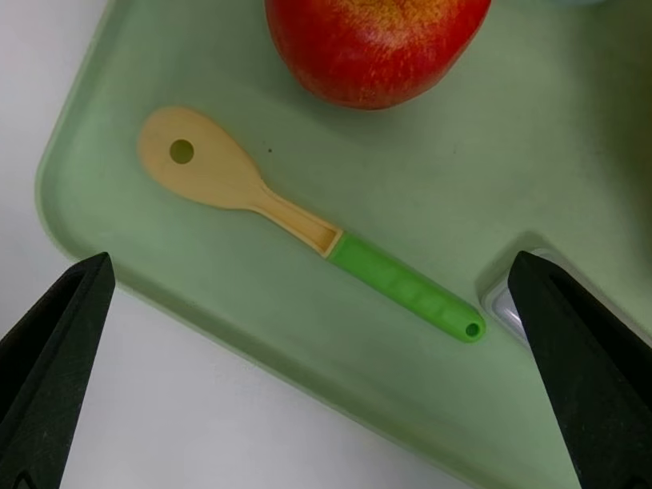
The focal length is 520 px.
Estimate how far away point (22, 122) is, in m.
0.243
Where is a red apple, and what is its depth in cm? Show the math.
Pixel: (377, 45)
Edge pixels: (279, 55), (461, 55)
Span in the image = 461 - 279 = 182 px
True span ~ 5.9 cm
Distance = focal length * true span / span in the image = 520 * 5.9 / 182 = 16.9 cm
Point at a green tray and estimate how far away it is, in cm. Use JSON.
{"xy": [244, 313], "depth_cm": 24.3}
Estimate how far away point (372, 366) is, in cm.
24.0
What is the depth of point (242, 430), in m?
0.255
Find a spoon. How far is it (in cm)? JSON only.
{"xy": [300, 229], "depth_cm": 22.6}
